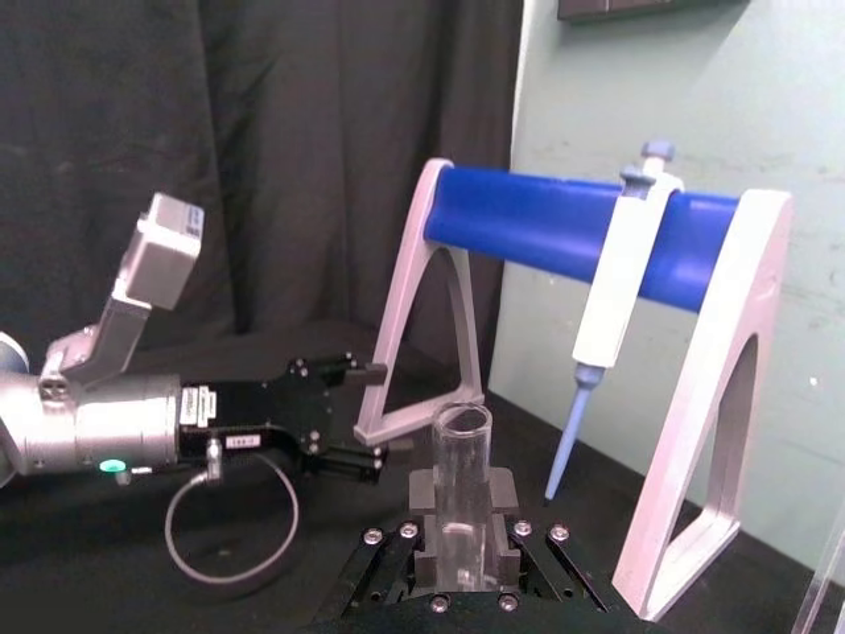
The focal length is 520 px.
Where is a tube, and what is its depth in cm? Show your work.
Position in the image: (462, 488)
Opposite edges: (435, 497), (490, 497)
Apparent span = 490 − 435 = 55 px
Physical span ≈ 1.5 cm
Depth = focal length × physical span ÷ apparent span = 520 × 1.5 ÷ 55 = 14.2 cm
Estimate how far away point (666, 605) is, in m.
0.351
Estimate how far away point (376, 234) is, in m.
0.873
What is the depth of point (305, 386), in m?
0.373
